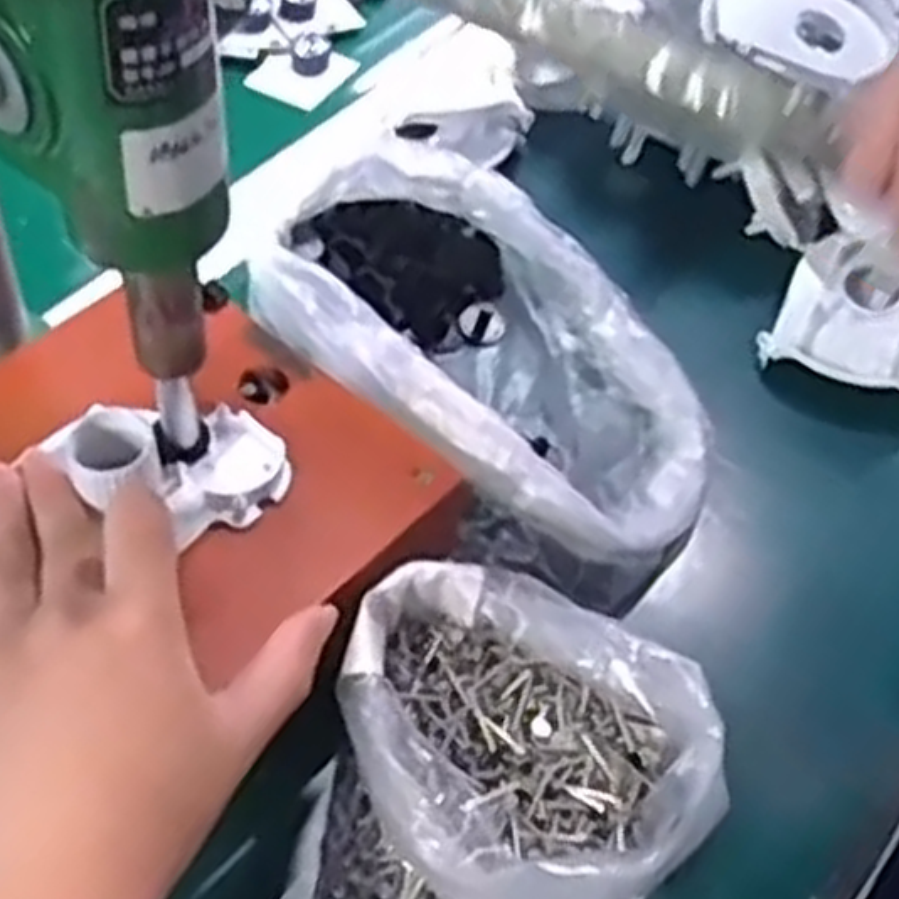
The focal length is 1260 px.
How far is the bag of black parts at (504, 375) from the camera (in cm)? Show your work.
Opposite edges: (322, 180), (668, 563)
Physical size ≈ 21.0 cm
Size in pixels = √((668 − 322)² + (563 − 180)²) = 516 px
Depth = focal length × physical size / size in pixels = 1260 × 21.0 / 516 = 51.3 cm
